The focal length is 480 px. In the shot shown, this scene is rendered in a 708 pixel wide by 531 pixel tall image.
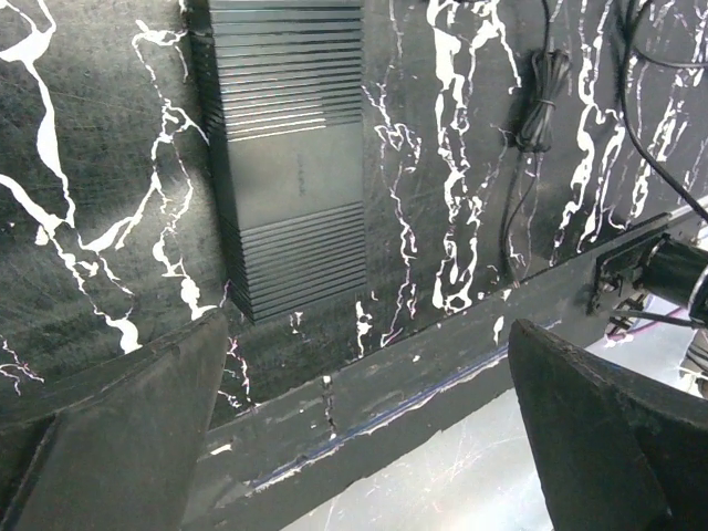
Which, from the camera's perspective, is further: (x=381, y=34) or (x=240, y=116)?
(x=381, y=34)

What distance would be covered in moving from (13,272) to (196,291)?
7.4 centimetres

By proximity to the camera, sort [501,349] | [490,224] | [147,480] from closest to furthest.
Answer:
[147,480], [490,224], [501,349]

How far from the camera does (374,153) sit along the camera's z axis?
262mm

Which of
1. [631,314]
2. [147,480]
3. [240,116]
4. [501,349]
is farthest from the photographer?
[631,314]

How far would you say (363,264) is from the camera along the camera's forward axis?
25.4cm

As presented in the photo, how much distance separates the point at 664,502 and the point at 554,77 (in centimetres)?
28.8

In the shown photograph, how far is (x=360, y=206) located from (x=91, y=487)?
177 millimetres

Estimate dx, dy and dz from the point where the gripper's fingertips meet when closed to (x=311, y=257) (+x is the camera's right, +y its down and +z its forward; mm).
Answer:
(-24, -23, 85)

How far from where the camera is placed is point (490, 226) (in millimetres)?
342

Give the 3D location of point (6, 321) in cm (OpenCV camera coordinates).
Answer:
(-14.1, 2.3, 19.8)

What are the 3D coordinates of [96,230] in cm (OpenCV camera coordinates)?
(-10.7, -1.4, 20.3)

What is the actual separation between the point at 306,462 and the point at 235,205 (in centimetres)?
21.0

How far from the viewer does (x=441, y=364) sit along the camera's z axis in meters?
0.381

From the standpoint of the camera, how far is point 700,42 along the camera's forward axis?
0.399m

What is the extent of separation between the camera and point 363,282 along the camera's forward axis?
25.9 centimetres

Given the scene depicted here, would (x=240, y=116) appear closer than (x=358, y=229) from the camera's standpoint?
Yes

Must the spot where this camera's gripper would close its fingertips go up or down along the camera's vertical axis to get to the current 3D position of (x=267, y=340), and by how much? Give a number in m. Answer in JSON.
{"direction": "down", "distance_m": 0.023}

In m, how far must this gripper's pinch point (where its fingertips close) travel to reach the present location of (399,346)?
0.200

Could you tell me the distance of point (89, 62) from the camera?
0.178 m

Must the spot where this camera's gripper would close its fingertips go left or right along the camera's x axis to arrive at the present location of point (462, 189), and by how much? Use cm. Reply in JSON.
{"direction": "right", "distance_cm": 6.8}

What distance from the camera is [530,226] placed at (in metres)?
0.369

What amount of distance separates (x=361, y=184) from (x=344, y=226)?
0.022 m

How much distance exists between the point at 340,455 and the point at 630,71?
367mm

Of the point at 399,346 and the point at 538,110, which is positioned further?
the point at 399,346

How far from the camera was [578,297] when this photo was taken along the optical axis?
461 mm

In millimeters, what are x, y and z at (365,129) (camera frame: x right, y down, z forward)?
(6, -71, 253)
